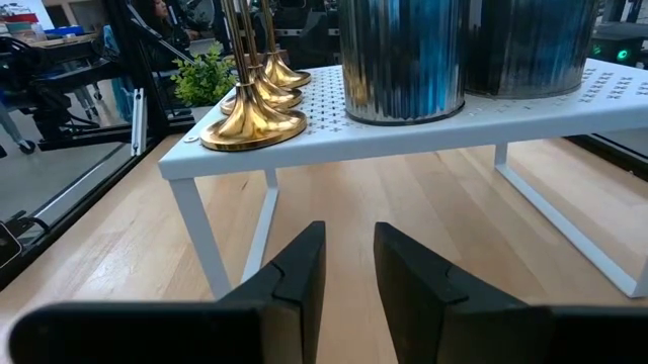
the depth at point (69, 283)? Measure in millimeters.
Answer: Roughly 334 mm
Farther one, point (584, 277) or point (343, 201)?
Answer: Point (343, 201)
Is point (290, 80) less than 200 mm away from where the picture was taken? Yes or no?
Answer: No
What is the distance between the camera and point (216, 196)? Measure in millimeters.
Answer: Roughly 457 mm
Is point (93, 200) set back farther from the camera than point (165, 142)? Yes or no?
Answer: No
